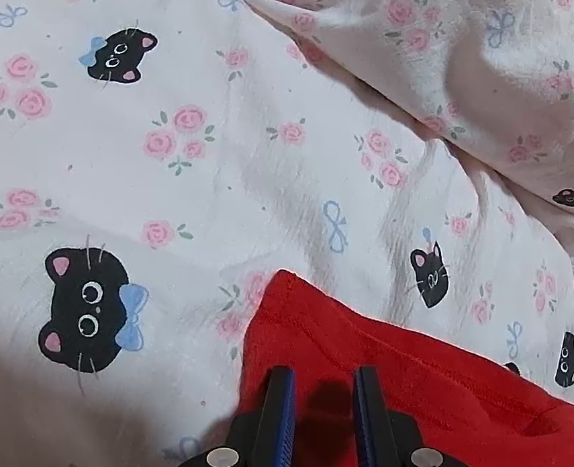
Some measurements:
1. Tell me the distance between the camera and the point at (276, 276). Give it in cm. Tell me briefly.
About 13.3 cm.
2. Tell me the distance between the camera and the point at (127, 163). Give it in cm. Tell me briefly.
About 13.5 cm.
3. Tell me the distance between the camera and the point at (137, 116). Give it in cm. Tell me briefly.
About 14.4 cm.
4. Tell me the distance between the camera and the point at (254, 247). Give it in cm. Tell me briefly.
About 13.7 cm.
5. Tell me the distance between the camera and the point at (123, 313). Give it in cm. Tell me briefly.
About 10.2 cm.
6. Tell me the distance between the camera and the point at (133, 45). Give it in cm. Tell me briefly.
About 15.5 cm.
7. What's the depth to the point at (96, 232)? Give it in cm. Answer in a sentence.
The depth is 10.9 cm.
